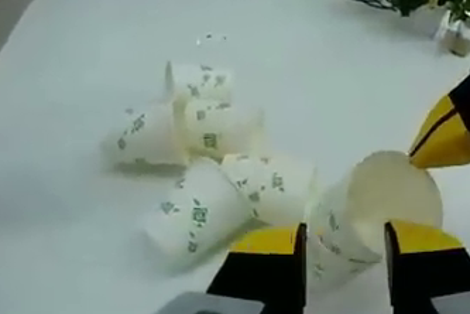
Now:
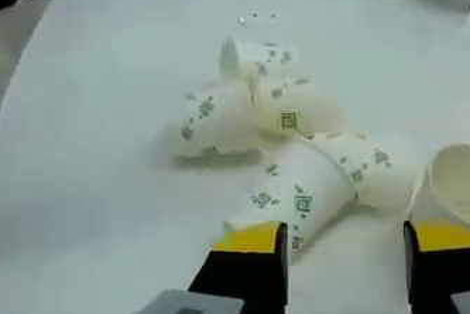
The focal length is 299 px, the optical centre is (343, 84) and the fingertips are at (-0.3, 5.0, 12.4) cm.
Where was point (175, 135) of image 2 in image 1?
[113, 144]
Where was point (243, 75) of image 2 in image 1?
[174, 97]
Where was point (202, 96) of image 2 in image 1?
[138, 113]
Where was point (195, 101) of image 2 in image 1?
[132, 116]
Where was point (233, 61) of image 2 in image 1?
[170, 82]
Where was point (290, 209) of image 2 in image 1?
[188, 218]
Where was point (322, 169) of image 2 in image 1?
[221, 187]
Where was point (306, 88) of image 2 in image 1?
[229, 112]
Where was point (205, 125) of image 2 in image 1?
[136, 138]
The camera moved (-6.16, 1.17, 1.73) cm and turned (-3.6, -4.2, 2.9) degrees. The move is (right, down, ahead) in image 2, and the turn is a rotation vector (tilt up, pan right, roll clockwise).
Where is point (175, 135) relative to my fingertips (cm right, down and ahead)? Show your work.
Match in image 1: (113, 144)
Lens distortion: too large to triangulate
Depth by eye ≈ 22.4 cm
Right of the camera ≈ -14.4 cm
Down from the camera ≈ 4.3 cm
From the fingertips = (right, down, depth) - fingertips = (-14.4, 4.3, 22.4) - (-0.3, 5.0, 12.4) = (-14.1, -0.7, 10.0) cm
Between the fingers? no
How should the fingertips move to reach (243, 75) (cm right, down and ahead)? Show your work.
Match in image 1: (174, 97)
Lens distortion: too large to triangulate
Depth by eye ≈ 29.0 cm
Right of the camera ≈ -10.1 cm
Down from the camera ≈ -0.9 cm
From the fingertips = (right, down, depth) - fingertips = (-10.1, -0.9, 29.0) - (-0.3, 5.0, 12.4) = (-9.8, -5.9, 16.6) cm
Between the fingers? no
